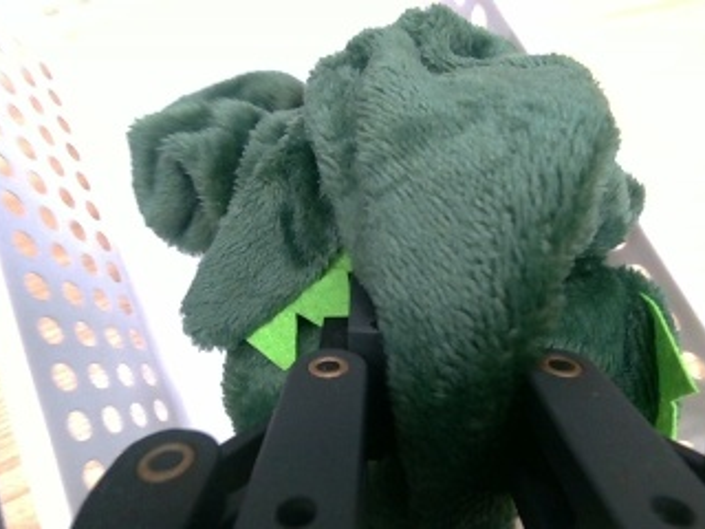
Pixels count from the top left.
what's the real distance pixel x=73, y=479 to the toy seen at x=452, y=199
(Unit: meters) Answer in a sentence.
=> The straight-line distance between pixel x=73, y=479 and the toy seen at x=452, y=199 is 0.115 m.
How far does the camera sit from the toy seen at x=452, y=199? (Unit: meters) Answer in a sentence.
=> From the lens, the toy seen at x=452, y=199 is about 0.069 m away.
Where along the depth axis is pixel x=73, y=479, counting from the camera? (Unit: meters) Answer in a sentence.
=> Judging by eye, pixel x=73, y=479 is 0.119 m from the camera.
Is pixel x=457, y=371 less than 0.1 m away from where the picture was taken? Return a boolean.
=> true
